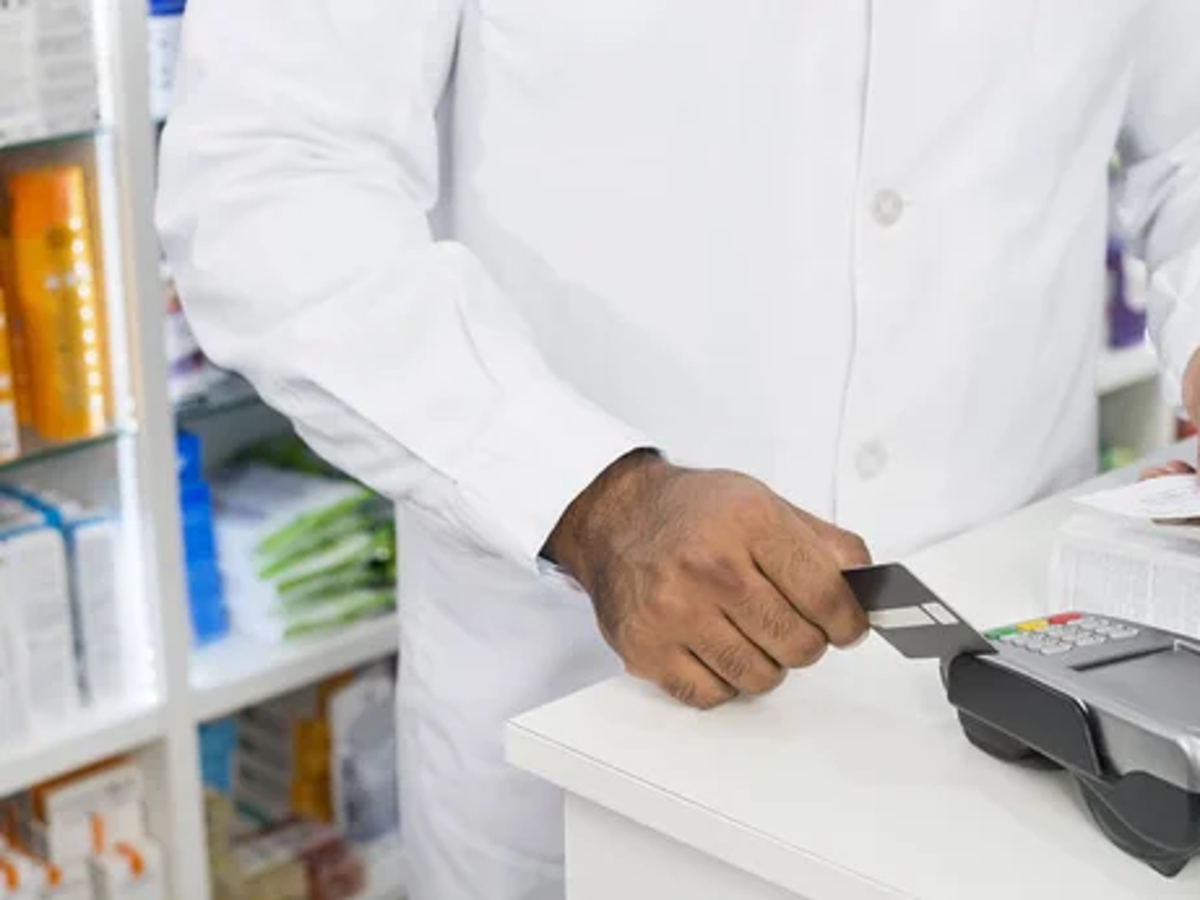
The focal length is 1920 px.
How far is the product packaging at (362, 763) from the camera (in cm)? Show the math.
Edge pixels: (359, 671), (367, 844)
Physical size ≈ 20.5 cm
Apparent size = √((367 - 359)² + (844 - 671)²) = 173 px
Depth = focal length · physical size / apparent size = 1920 · 20.5 / 173 = 227.5 cm
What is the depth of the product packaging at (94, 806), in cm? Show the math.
Edge pixels: (32, 831), (144, 794)
Physical size ≈ 12.3 cm
Apparent size = √((144 - 32)² + (831 - 794)²) = 118 px
Depth = focal length · physical size / apparent size = 1920 · 12.3 / 118 = 200.1 cm
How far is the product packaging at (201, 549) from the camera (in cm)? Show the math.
Edge pixels: (184, 430), (212, 641)
Physical size ≈ 22.9 cm
Apparent size = √((212 - 184)² + (641 - 430)²) = 213 px
Depth = focal length · physical size / apparent size = 1920 · 22.9 / 213 = 206.4 cm
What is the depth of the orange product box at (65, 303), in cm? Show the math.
Edge pixels: (45, 166), (71, 440)
Physical size ≈ 26.4 cm
Apparent size = √((71 - 45)² + (440 - 166)²) = 275 px
Depth = focal length · physical size / apparent size = 1920 · 26.4 / 275 = 184.3 cm
